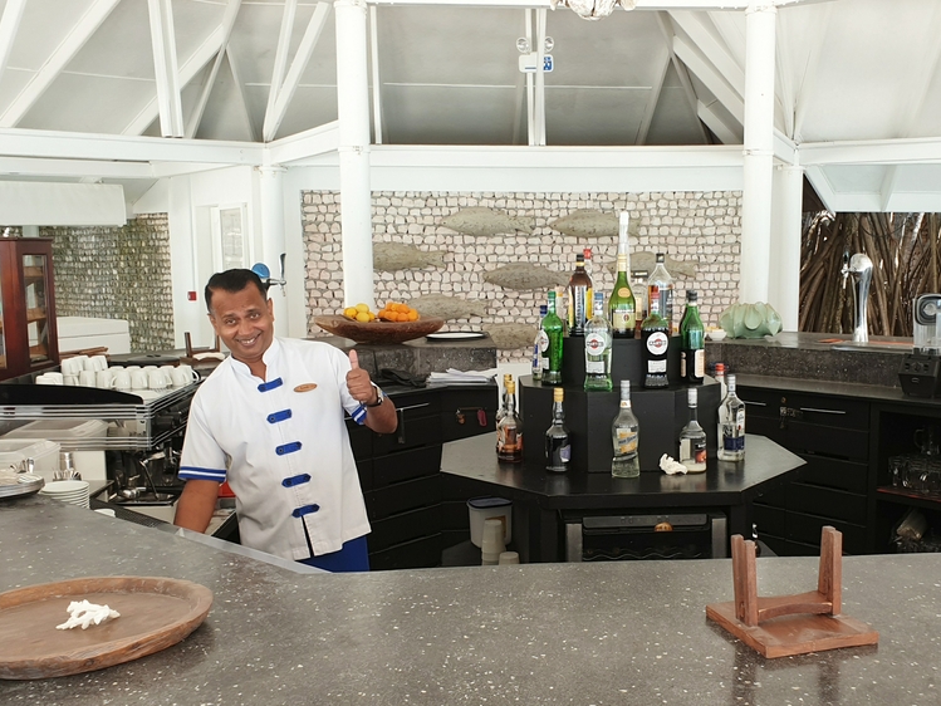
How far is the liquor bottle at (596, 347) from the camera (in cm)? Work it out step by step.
Edge pixels: (598, 291), (598, 391)
True span ≈ 36.2 cm
Apparent span = 391 − 291 = 100 px
Focal length ≈ 990 px
Distance from the camera = focal length × true span ÷ apparent span = 990 × 36.2 ÷ 100 = 358.4 cm
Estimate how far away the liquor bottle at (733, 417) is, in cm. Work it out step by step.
Edge pixels: (731, 373), (731, 461)
True span ≈ 34.0 cm
Apparent span = 461 − 373 = 88 px
Distance from the camera = focal length × true span ÷ apparent span = 990 × 34.0 ÷ 88 = 382.5 cm
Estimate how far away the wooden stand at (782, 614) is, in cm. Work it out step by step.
Edge pixels: (716, 623), (867, 624)
True span ≈ 25.8 cm
Apparent span = √((867 − 716)² + (624 − 623)²) = 151 px
Distance from the camera = focal length × true span ÷ apparent span = 990 × 25.8 ÷ 151 = 169.2 cm
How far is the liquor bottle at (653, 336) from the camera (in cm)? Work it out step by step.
Edge pixels: (653, 285), (659, 388)
True span ≈ 38.7 cm
Apparent span = √((659 − 653)² + (388 − 285)²) = 103 px
Distance from the camera = focal length × true span ÷ apparent span = 990 × 38.7 ÷ 103 = 372.0 cm
